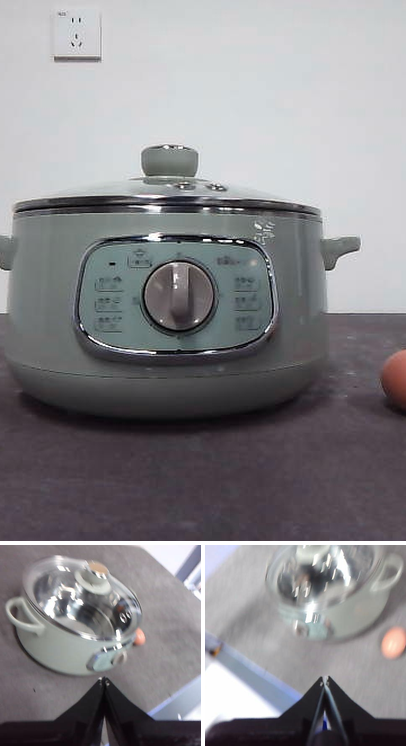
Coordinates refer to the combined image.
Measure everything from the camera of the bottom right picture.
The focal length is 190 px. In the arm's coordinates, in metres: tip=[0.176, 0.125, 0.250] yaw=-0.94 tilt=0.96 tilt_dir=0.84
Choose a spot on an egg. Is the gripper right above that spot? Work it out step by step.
Egg: at (394, 642)
Where the gripper would land: (363, 731)
Gap right in the picture ≈ 0.076 m
Gap up in the picture ≈ 0.141 m
Picture right, in the arm's axes = (cos(yaw), sin(yaw)) = (cos(-0.94), sin(-0.94)) = (0.590, -0.808)
Picture up, in the arm's axes = (-sin(yaw), cos(yaw)) = (0.808, 0.590)
Move = gap right × picture right + gap up × picture up = 0.076 × (0.590, -0.808) + 0.141 × (0.808, 0.590) = (0.159, 0.022) m
New position = tip + move = (0.176, 0.125) + (0.159, 0.022) = (0.335, 0.147) m
Length of the move = √(0.159² + 0.022²) = 0.161 m
Lined up (within 0.02 m)? 0.161 ≥ 0.02, so no
